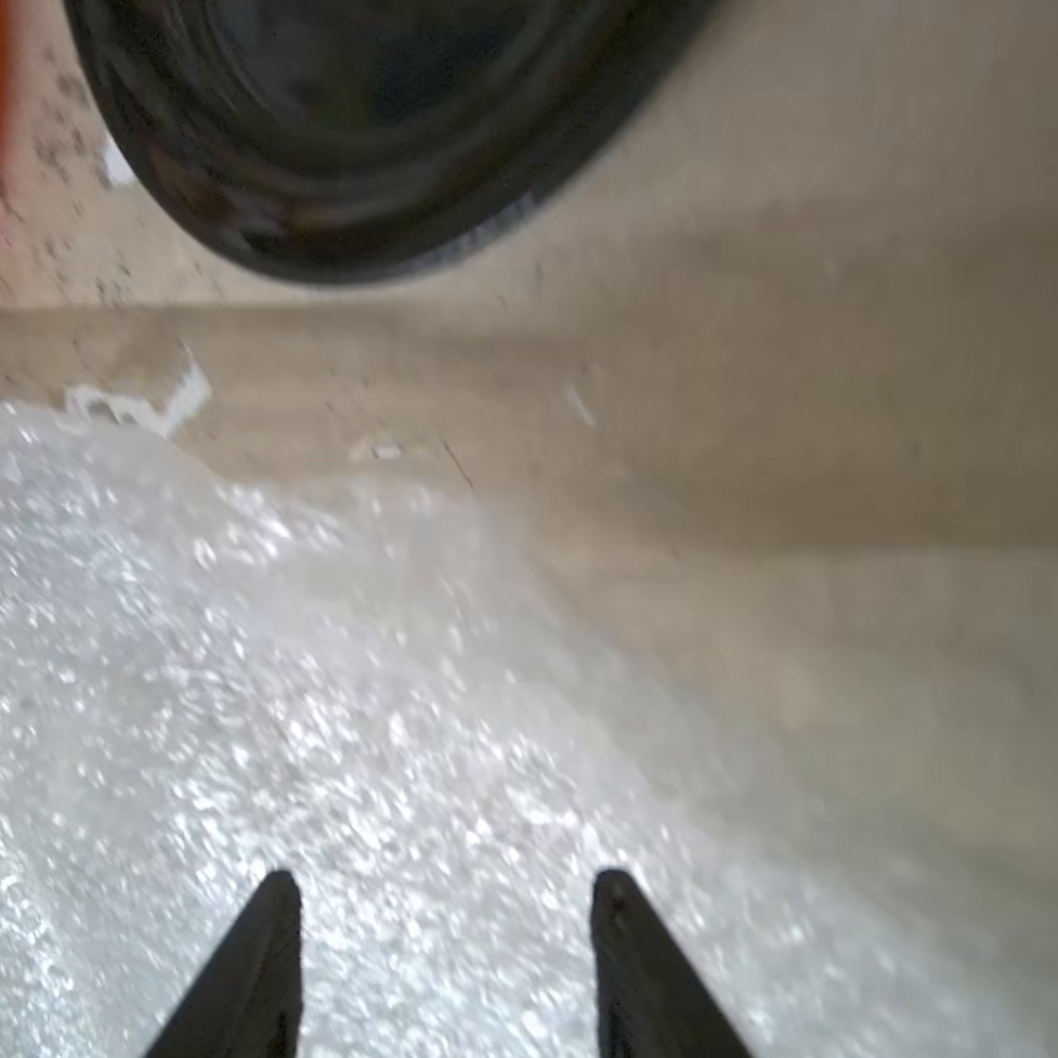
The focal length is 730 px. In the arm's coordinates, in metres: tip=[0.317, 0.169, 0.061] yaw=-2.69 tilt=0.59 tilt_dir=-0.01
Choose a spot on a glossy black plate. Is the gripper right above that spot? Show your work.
Glossy black plate: pixel (375, 38)
Spot straight below the gripper: (592, 719)
Gap right in the picture ≈ -0.045 m
Gap up in the picture ≈ 0.118 m
Picture right, in the arm's axes = (cos(yaw), sin(yaw)) = (cos(-2.69), sin(-2.69)) = (-0.900, -0.436)
Picture up, in the arm's axes = (-sin(yaw), cos(yaw)) = (0.436, -0.900)
Move = gap right × picture right + gap up × picture up = -0.045 × (-0.900, -0.436) + 0.118 × (0.436, -0.900) = (0.092, -0.087) m
New position = tip + move = (0.317, 0.169) + (0.092, -0.087) = (0.409, 0.082) m
Distance to move = √(0.092² + (-0.087)²) = 0.127 m
Lined up (within 0.02 m)? 0.127 ≥ 0.02, so no
